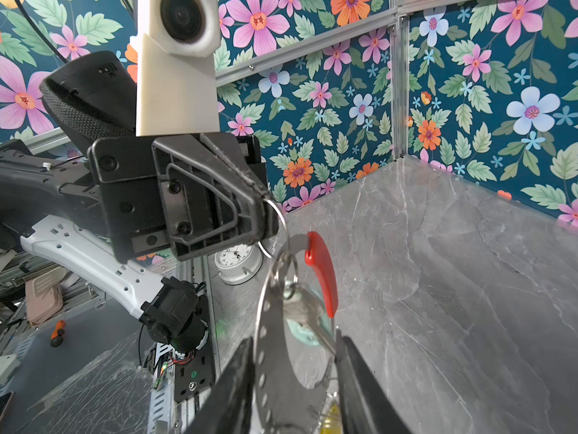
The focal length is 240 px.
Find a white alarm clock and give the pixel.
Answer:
(236, 263)

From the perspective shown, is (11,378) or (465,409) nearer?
(465,409)

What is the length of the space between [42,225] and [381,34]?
854 millimetres

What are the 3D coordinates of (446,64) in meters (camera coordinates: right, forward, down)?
(0.401, 0.602, -0.365)

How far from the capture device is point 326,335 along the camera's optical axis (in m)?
0.110

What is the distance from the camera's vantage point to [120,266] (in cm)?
40.0

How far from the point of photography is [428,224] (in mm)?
574

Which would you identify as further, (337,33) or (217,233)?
(337,33)

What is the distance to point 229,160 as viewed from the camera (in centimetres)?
11.8

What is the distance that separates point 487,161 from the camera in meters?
0.602

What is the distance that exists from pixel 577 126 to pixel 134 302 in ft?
2.692

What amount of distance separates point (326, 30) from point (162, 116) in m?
0.655

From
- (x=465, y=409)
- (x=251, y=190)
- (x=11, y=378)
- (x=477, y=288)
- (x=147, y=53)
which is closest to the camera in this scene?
(x=251, y=190)

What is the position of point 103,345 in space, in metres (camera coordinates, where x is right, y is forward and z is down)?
(-0.416, 0.569, 0.271)

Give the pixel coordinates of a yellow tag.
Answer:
(330,417)

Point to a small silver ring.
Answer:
(280, 225)

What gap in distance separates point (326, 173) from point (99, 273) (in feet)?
2.151

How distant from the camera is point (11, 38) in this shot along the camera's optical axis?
1.498ft

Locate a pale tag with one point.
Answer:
(307, 337)

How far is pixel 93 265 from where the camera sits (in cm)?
38.0

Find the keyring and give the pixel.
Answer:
[276, 278]

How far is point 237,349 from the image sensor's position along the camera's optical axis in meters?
0.084
